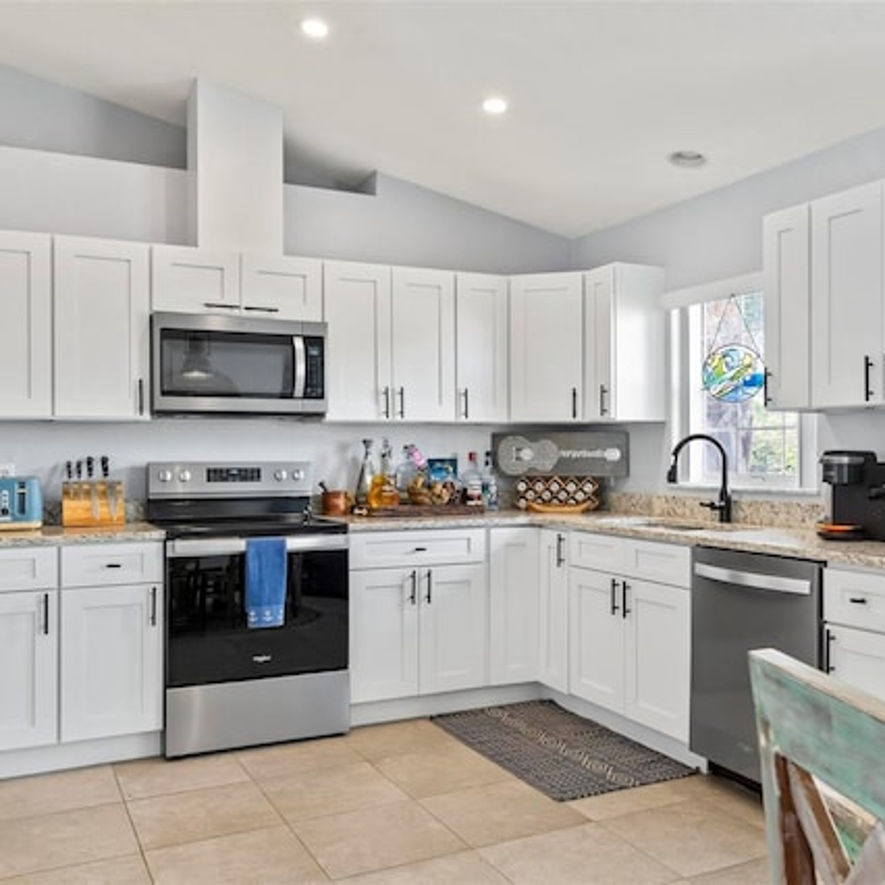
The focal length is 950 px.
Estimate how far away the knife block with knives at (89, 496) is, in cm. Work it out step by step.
Edge pixels: (92, 456), (92, 528)
Real size ≈ 31.6 cm
Apparent size = 528 - 456 = 72 px
Distance = focal length × real size / apparent size = 950 × 31.6 / 72 = 416.9 cm
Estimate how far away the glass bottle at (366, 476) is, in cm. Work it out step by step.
Edge pixels: (372, 439), (362, 506)
Real size ≈ 35.0 cm
Apparent size = √((372 - 362)² + (506 - 439)²) = 68 px
Distance = focal length × real size / apparent size = 950 × 35.0 / 68 = 489.0 cm
